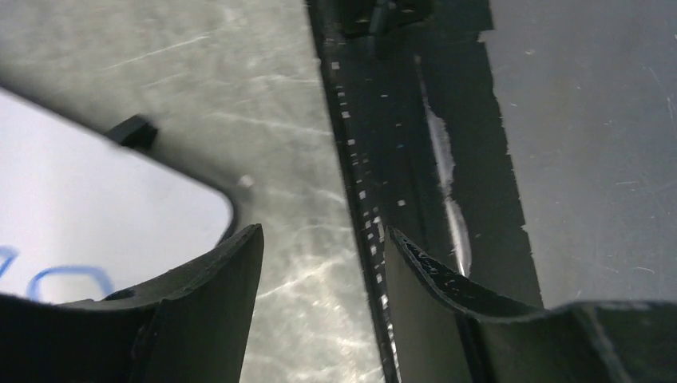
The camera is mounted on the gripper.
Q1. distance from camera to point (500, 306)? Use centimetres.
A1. 7.2 centimetres

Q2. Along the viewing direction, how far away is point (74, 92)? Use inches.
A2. 10.6 inches

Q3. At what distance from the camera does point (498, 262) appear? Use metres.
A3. 0.254 metres

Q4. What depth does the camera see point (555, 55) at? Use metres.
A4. 0.252 metres

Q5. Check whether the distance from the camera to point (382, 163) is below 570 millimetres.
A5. yep

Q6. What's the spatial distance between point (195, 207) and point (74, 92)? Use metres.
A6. 0.150 metres

